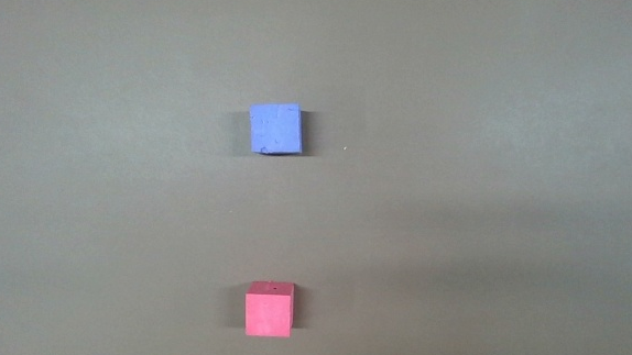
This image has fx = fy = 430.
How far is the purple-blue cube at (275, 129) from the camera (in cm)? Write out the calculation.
Actual size ≈ 6.0 cm
Opposite edges: (251, 130), (300, 128)
Apparent size = √((300 - 251)² + (130 - 128)²) = 49 px
Distance from the camera = focal length × actual size / apparent size = 430 × 6.0 / 49 = 52.7 cm
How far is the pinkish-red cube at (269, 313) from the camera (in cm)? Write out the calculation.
Actual size ≈ 7.6 cm
Opposite edges: (269, 281), (269, 335)
Apparent size = 335 - 281 = 54 px
Distance from the camera = focal length × actual size / apparent size = 430 × 7.6 / 54 = 60.5 cm
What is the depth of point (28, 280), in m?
0.621
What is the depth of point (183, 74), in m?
0.575
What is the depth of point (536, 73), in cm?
57.8
